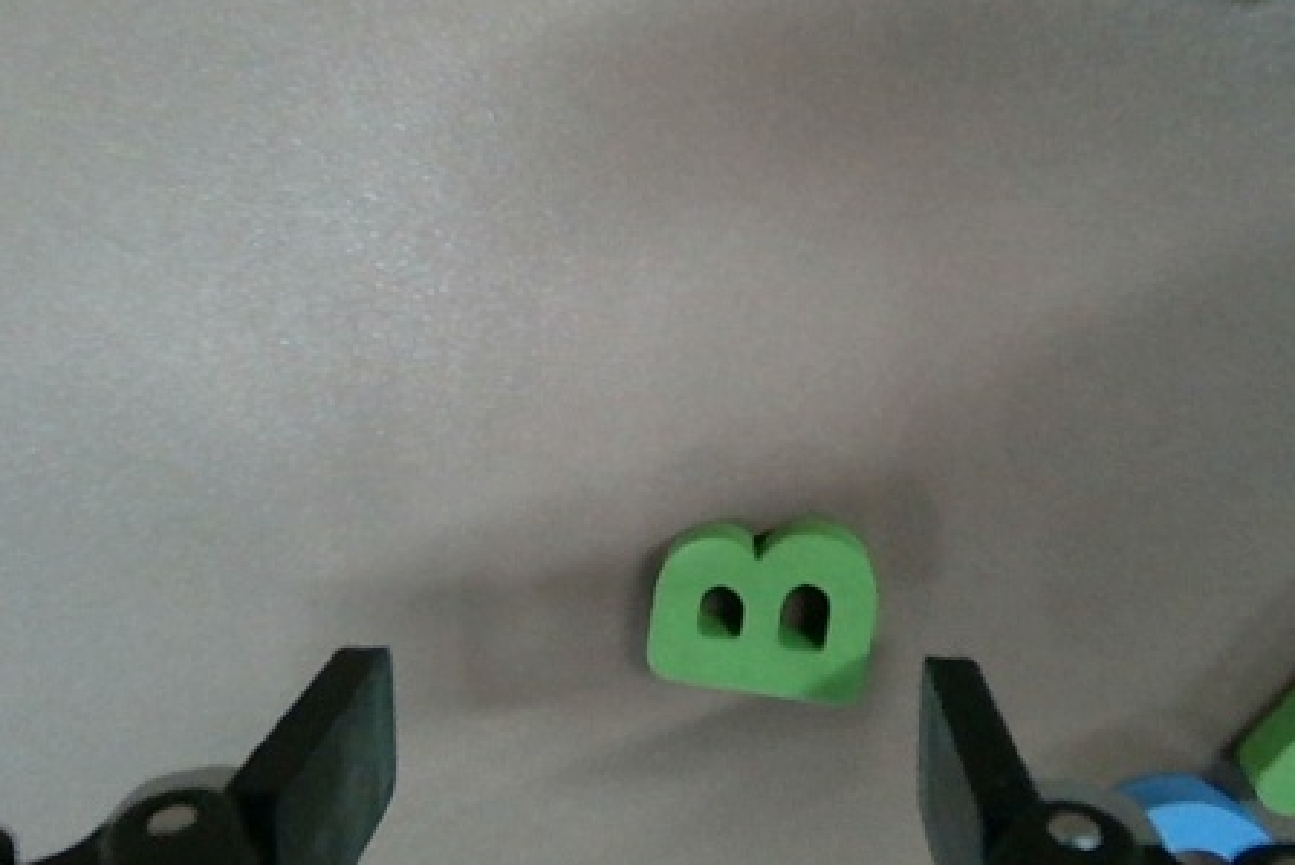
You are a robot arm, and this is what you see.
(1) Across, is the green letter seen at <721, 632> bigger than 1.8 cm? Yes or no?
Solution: yes
